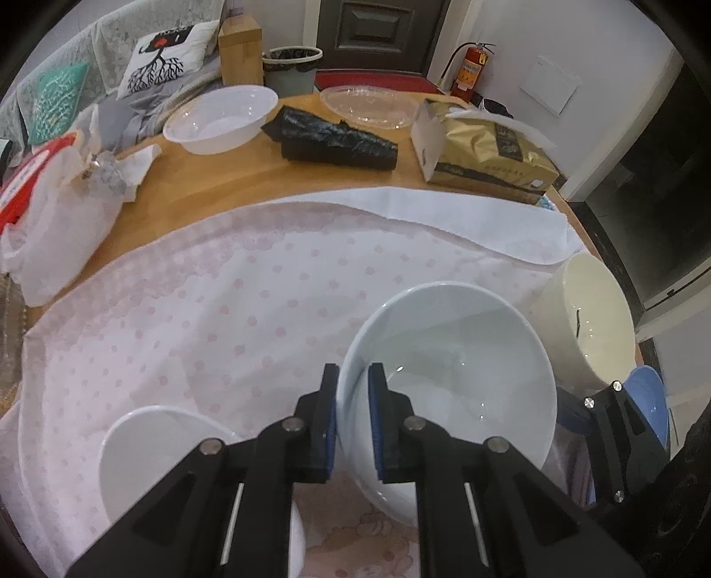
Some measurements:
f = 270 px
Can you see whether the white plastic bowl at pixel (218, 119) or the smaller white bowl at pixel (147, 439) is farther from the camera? The white plastic bowl
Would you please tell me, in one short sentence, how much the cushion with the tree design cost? I'm sorry, but the cushion's price can't be told from this photo.
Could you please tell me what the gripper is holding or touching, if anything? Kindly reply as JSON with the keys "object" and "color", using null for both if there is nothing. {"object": "bowl", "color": "white"}
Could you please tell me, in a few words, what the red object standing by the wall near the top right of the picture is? A fire extinguisher
